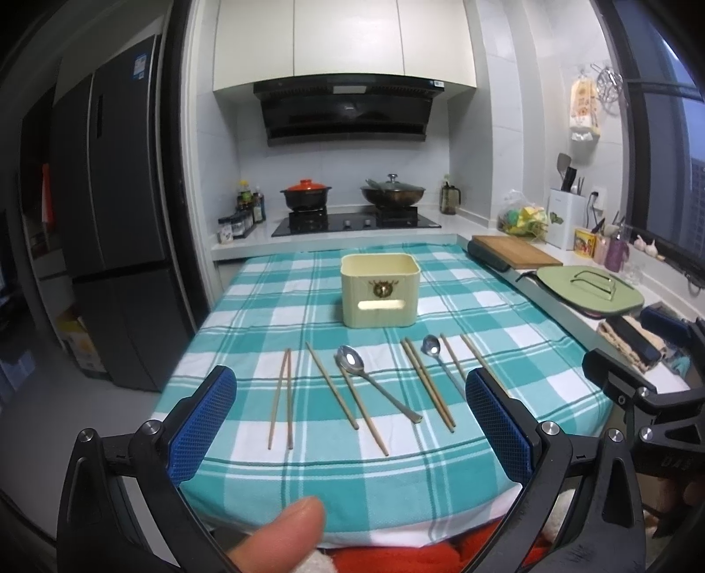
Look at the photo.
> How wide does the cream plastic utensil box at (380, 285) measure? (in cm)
15.4
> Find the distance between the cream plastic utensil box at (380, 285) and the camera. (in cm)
53.2
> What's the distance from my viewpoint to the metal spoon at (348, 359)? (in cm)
46.3
